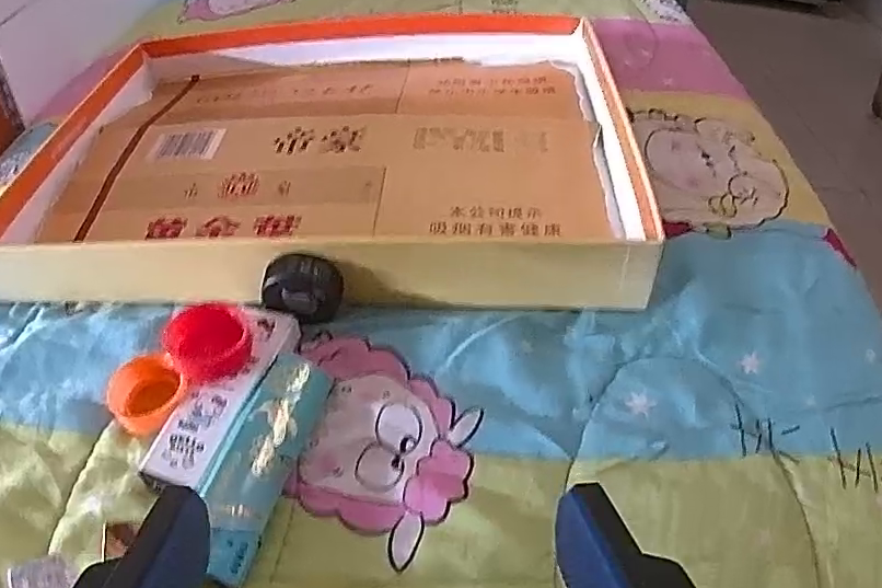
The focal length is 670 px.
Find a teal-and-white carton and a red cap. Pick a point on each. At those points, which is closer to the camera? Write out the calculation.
Teal-and-white carton: at (236, 445), depth ≈ 19.9 cm
Red cap: at (207, 341), depth ≈ 23.0 cm
Comparison: 19.9 < 23.0
Closer to the camera: teal-and-white carton
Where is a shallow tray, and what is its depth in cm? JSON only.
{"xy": [486, 274], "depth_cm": 23.9}
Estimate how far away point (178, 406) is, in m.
0.22
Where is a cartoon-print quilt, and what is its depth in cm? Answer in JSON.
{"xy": [722, 388], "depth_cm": 21.4}
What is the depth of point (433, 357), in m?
0.23
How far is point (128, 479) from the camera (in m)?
0.21
